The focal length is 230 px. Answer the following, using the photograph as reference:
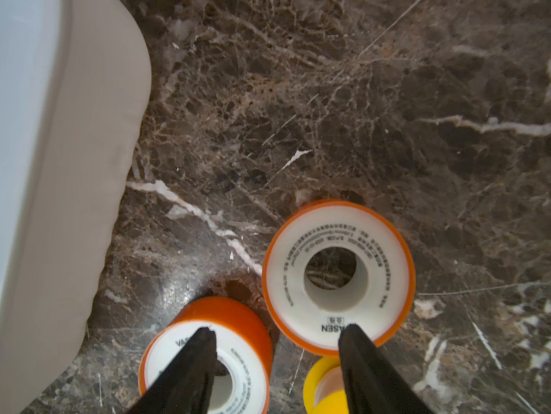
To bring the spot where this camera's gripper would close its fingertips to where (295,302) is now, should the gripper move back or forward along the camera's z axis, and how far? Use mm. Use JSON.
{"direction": "forward", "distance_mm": 22}

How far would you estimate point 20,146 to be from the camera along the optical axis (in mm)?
74

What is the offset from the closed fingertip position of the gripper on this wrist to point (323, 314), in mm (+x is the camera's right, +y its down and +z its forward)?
(23, 1, 21)

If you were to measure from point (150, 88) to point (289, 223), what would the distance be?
10.8cm

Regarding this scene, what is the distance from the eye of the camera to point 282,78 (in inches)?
4.98

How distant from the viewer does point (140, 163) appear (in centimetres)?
13.9

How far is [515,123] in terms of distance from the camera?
11.8cm

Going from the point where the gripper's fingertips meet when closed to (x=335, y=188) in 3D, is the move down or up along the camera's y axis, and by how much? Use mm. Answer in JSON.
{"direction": "up", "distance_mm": 60}

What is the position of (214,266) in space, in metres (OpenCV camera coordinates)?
(-0.038, 0.034, 0.143)

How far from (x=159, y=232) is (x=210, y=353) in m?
0.079

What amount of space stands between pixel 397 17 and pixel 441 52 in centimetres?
2.8

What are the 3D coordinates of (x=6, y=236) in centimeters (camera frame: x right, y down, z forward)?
(-8.9, 0.9, 7.7)

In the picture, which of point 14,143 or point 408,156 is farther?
point 408,156

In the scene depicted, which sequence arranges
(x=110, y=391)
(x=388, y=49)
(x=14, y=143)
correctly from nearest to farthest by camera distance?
(x=14, y=143)
(x=388, y=49)
(x=110, y=391)

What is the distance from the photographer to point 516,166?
12.0 centimetres

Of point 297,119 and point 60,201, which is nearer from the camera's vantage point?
point 60,201

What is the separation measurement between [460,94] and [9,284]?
0.208 meters

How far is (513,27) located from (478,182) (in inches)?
2.85

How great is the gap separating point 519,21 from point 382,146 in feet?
0.277

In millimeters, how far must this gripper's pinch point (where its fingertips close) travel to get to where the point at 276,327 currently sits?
52

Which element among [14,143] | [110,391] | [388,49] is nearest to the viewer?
[14,143]

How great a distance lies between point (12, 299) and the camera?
0.084 m

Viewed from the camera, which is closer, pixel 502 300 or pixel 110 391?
pixel 502 300

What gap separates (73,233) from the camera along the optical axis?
10.6 centimetres

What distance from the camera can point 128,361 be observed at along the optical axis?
0.156m

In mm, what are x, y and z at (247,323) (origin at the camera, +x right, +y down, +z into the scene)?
(-15, 61, 130)

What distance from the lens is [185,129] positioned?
0.135 meters
